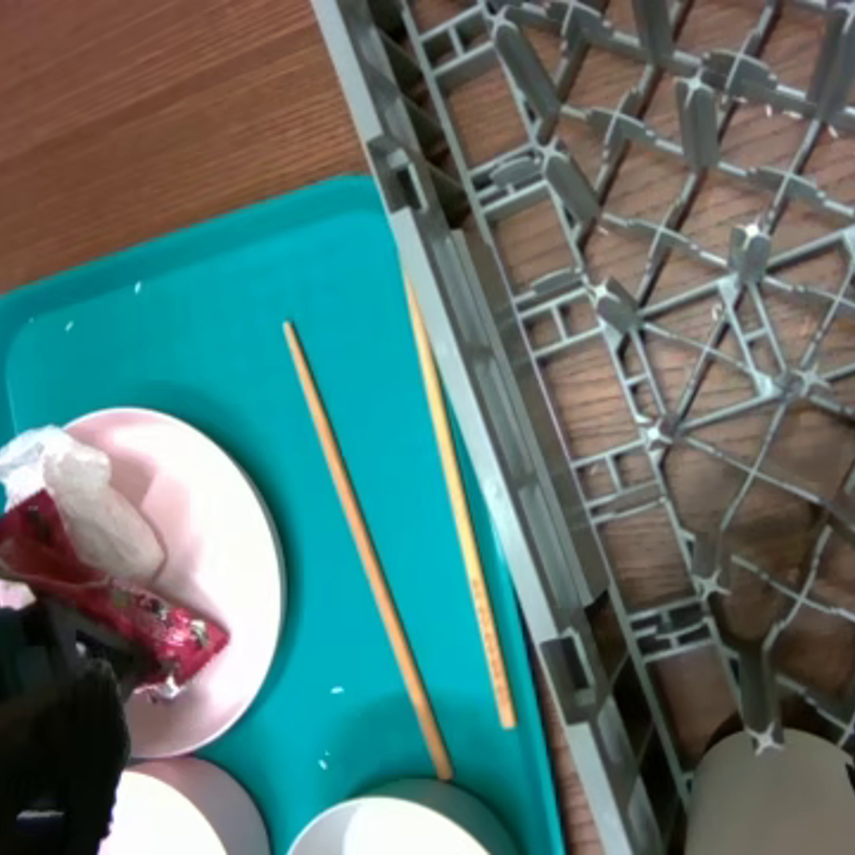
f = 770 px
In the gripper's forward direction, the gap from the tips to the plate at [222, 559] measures 27 cm.
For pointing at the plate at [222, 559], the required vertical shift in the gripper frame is down.
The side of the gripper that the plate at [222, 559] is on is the left.
